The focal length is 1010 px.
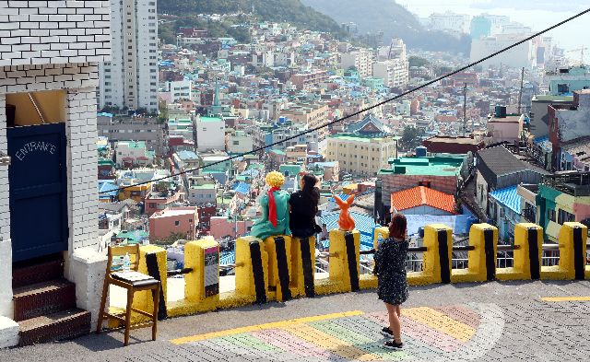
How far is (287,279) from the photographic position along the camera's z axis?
827 centimetres

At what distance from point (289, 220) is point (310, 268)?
44 centimetres

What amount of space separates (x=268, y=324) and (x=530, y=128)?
114ft

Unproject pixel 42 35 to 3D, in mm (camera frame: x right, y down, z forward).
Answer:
(-1667, -963, 6656)

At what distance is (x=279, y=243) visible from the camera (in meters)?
8.23

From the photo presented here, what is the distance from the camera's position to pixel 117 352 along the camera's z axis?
678cm

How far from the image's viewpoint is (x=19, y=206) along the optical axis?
692 cm

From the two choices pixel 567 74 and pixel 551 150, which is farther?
pixel 567 74

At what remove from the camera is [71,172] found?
280 inches

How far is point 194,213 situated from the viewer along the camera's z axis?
67875mm

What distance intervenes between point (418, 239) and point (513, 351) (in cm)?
1377

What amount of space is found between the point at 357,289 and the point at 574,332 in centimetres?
190

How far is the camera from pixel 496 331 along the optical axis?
300 inches

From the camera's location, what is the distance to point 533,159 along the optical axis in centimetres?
3419

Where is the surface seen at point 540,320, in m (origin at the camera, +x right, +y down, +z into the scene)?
(1.94, 1.10, 7.93)

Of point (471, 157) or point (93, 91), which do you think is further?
point (471, 157)

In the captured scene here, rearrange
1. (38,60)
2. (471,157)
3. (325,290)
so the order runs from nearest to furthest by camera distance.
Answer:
(38,60), (325,290), (471,157)

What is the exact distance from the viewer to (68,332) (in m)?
6.99

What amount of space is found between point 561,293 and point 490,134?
3709 centimetres

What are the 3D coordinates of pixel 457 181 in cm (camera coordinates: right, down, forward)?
(599, 3, 3706)

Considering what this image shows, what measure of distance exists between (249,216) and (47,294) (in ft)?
213

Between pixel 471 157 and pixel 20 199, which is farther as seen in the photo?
pixel 471 157

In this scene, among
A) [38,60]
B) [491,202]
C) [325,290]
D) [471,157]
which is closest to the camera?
[38,60]
